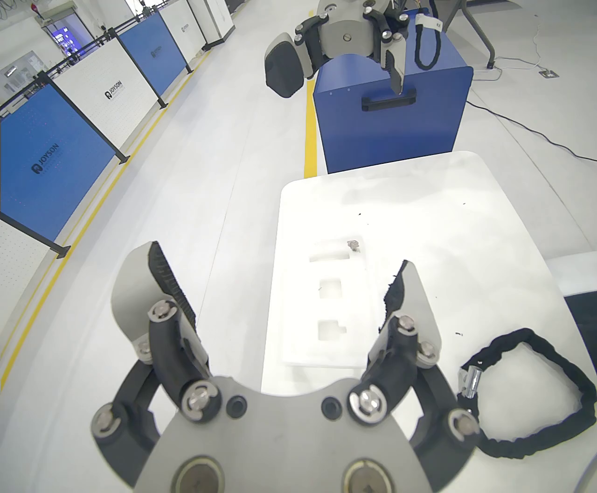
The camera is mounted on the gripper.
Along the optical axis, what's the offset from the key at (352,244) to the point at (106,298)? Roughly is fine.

It's 1.1 m farther away.

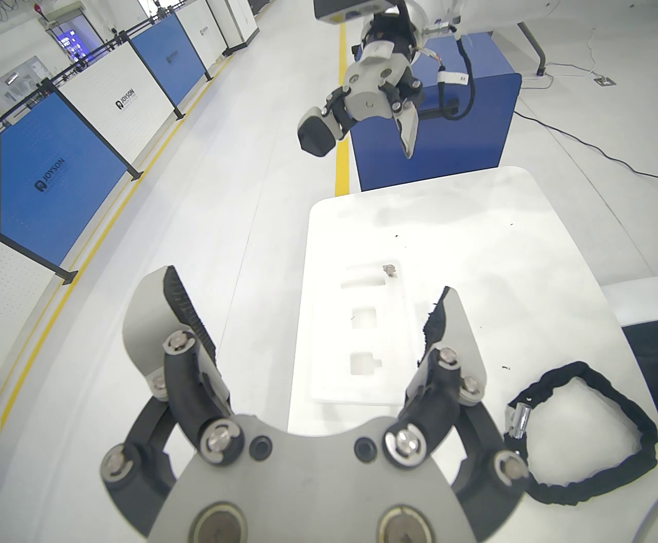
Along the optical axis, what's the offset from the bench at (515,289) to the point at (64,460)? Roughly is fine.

It's 0.7 m farther away.

